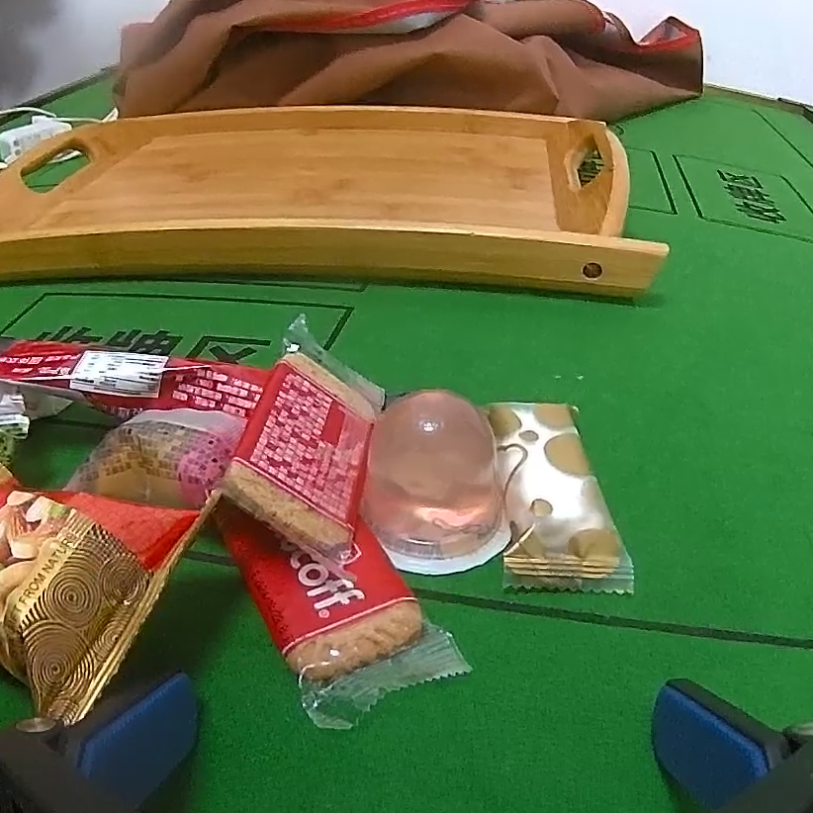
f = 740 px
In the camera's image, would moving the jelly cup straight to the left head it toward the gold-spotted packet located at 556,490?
no
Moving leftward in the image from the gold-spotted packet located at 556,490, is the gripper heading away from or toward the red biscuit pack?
toward
